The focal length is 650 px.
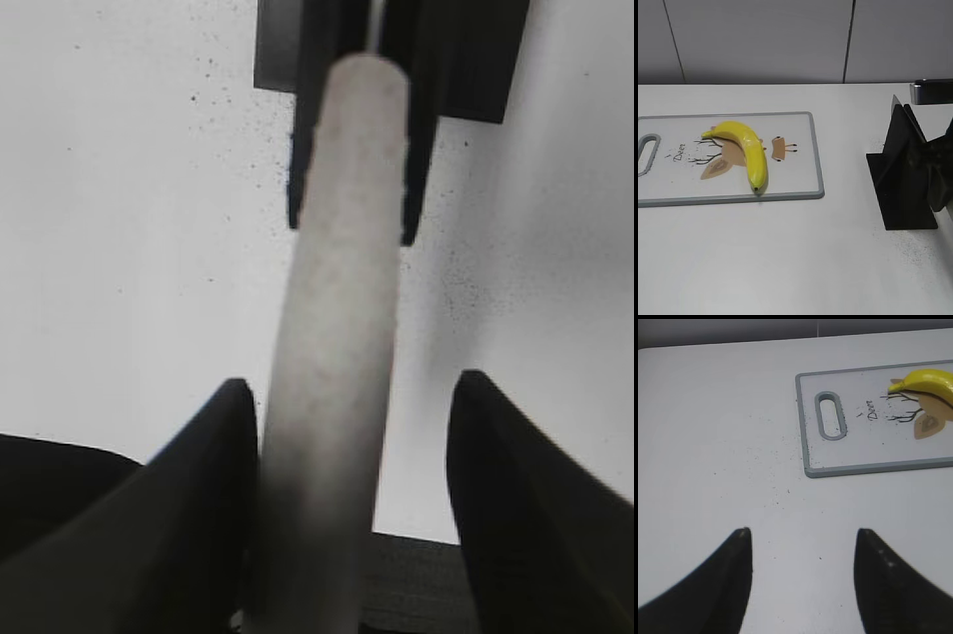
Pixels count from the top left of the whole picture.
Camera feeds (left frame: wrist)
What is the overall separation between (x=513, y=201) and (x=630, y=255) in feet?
0.148

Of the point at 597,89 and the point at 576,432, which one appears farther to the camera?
the point at 576,432

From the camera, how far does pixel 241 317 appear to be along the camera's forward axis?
0.246m

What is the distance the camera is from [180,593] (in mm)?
78

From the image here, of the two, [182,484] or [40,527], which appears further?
[40,527]

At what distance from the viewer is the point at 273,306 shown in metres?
0.242

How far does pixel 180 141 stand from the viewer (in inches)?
8.46

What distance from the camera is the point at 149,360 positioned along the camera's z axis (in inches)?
10.27

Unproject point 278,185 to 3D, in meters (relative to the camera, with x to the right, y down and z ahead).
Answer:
(-0.013, -0.044, 0.218)

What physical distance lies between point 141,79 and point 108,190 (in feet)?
0.133

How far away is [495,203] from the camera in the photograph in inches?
8.30

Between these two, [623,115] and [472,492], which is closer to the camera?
[472,492]

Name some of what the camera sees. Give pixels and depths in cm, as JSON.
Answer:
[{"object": "handle", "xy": [338, 304], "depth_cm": 7.5}, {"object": "stand", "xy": [464, 54], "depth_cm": 18.6}]

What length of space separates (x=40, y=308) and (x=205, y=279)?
0.218ft

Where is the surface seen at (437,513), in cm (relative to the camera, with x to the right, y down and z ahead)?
(5.3, 8.5, 28.4)

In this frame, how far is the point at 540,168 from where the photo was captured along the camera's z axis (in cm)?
20.3

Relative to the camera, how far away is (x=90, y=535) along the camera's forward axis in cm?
7.5

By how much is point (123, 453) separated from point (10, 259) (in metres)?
0.094
